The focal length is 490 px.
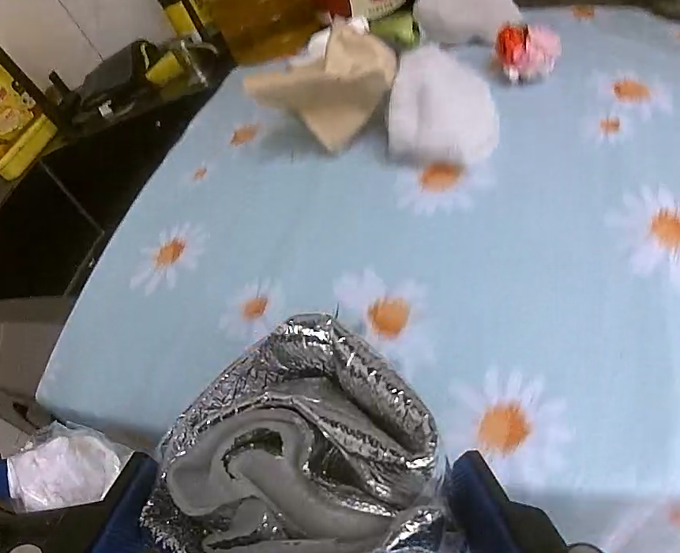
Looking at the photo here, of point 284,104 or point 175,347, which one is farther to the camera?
point 284,104

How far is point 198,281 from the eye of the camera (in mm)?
292

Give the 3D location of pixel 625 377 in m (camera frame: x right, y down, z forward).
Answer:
(0.114, 0.036, 0.166)

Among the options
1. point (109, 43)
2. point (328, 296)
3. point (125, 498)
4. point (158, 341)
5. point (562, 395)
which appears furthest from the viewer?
point (109, 43)

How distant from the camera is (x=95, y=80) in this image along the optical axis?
0.651 m

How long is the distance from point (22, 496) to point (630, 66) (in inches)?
17.45

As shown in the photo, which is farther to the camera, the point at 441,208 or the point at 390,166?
the point at 390,166

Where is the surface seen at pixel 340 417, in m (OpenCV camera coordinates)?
(0.000, 0.029, 0.098)

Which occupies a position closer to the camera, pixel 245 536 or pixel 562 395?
pixel 245 536

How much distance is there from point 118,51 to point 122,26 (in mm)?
42

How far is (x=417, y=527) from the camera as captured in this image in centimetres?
8.4

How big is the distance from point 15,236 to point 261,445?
0.742 metres

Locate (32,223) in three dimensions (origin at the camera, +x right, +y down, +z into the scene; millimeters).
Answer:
(-490, -101, 669)

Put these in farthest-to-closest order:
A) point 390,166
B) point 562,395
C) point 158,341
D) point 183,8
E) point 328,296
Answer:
point 183,8, point 390,166, point 158,341, point 328,296, point 562,395

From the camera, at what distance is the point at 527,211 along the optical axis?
23.7 centimetres

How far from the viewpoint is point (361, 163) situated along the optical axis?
0.312m

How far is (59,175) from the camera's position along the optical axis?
70.9cm

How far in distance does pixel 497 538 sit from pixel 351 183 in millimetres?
247

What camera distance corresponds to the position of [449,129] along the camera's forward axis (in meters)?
0.260

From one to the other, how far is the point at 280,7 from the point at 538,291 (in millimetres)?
431

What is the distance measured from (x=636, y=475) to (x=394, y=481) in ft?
0.374

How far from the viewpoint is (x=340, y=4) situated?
0.439 m

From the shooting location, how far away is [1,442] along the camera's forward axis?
26.12 inches
